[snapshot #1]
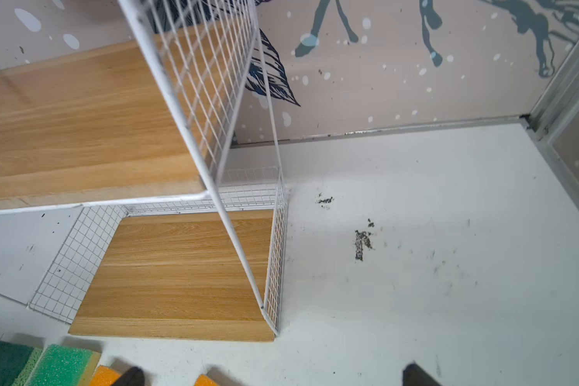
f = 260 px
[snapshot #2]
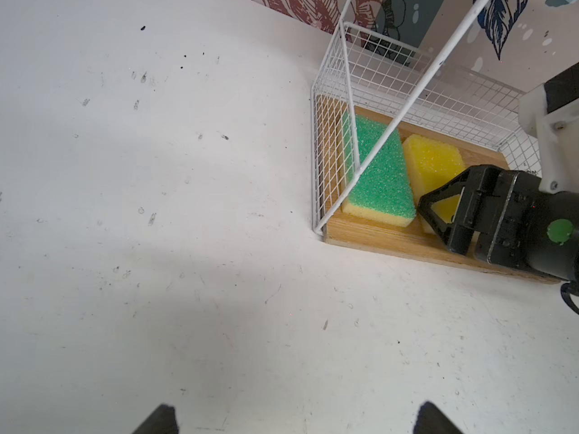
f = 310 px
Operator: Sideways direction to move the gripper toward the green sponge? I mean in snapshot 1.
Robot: left
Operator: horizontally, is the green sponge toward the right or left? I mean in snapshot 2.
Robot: right
